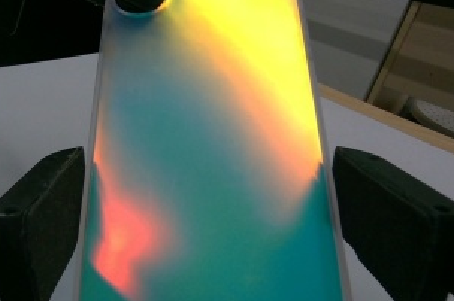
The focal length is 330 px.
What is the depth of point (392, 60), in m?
1.266
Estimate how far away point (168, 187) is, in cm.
8.4
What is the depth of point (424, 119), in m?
1.616
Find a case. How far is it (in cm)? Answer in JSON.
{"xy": [200, 191], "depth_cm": 8.4}
